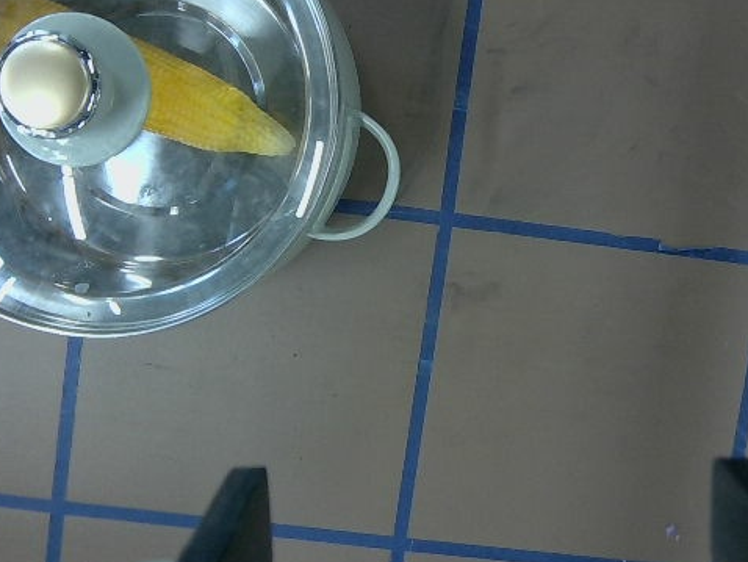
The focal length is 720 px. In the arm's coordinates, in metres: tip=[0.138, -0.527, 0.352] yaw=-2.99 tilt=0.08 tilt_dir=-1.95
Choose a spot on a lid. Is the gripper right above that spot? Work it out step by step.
Lid: at (226, 227)
Where the gripper would land: (430, 279)
Error right in the image ≈ -0.122 m
Error up in the image ≈ 0.044 m
Image right, in the arm's axes = (cos(yaw), sin(yaw)) = (cos(-2.99), sin(-2.99)) = (-0.989, -0.151)
Image up, in the arm's axes = (-sin(yaw), cos(yaw)) = (0.151, -0.989)
Move = error right × image right + error up × image up = -0.122 × (-0.989, -0.151) + 0.044 × (0.151, -0.989) = (0.127, -0.025) m
Goal = tip + move = (0.138, -0.527) + (0.127, -0.025) = (0.265, -0.552) m
Length of the move = √(0.127² + (-0.025)²) = 0.129 m
Lined up (within 0.02 m)? 0.129 ≥ 0.02, so no
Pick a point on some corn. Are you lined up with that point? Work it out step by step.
Corn: at (201, 105)
Where the gripper would land: (430, 279)
Error right in the image ≈ -0.130 m
Error up in the image ≈ 0.113 m
Image right, in the arm's axes = (cos(yaw), sin(yaw)) = (cos(-2.99), sin(-2.99)) = (-0.989, -0.151)
Image up, in the arm's axes = (-sin(yaw), cos(yaw)) = (0.151, -0.989)
Move = error right × image right + error up × image up = -0.130 × (-0.989, -0.151) + 0.113 × (0.151, -0.989) = (0.146, -0.092) m
Goal = tip + move = (0.138, -0.527) + (0.146, -0.092) = (0.284, -0.619) m
Length of the move = √(0.146² + (-0.092)²) = 0.173 m
Lined up (within 0.02 m)? 0.173 ≥ 0.02, so no
